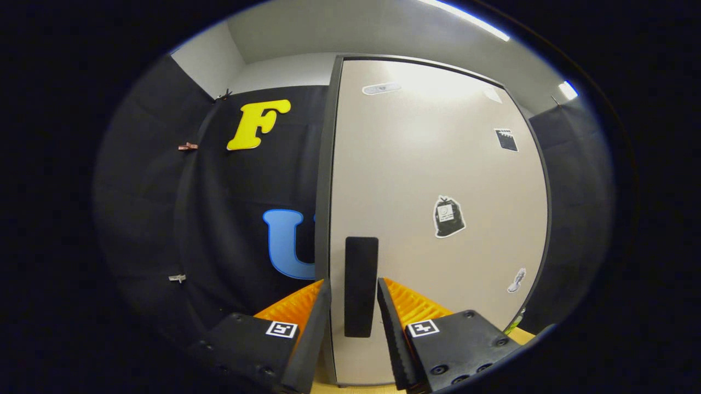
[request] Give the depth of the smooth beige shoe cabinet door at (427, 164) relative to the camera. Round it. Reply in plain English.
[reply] From the lens, the smooth beige shoe cabinet door at (427, 164) is about 0.20 metres away.
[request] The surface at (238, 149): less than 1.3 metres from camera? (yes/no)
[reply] yes
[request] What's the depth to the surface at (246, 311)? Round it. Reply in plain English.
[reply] The range from the camera to the surface at (246, 311) is 0.53 metres.
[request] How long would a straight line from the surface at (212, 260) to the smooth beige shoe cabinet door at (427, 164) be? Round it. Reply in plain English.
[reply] The surface at (212, 260) and the smooth beige shoe cabinet door at (427, 164) sit about 0.83 metres from each other.
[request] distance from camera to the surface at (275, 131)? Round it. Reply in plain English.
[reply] The surface at (275, 131) is at a depth of 0.62 metres.
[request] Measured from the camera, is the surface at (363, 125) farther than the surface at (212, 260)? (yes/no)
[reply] no
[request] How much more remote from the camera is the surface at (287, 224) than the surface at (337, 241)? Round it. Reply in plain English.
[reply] The surface at (287, 224) is farther from the camera than the surface at (337, 241) by 0.41 metres.
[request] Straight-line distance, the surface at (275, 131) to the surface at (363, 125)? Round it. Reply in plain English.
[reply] The straight-line distance between the surface at (275, 131) and the surface at (363, 125) is 0.58 metres.
